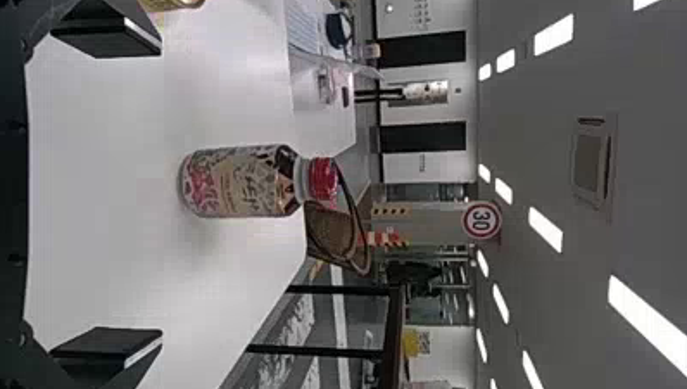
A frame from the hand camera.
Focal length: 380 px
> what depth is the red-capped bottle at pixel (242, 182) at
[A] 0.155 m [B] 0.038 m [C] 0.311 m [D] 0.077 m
[C] 0.311 m
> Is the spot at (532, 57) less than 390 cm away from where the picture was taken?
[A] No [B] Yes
[A] No
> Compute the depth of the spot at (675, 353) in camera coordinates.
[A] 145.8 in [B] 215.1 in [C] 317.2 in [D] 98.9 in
[D] 98.9 in
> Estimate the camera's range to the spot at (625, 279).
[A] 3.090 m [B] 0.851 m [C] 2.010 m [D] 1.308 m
[A] 3.090 m
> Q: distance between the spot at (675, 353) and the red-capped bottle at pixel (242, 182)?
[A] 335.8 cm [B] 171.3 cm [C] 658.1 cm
[A] 335.8 cm
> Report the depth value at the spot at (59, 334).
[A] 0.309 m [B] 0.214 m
[B] 0.214 m
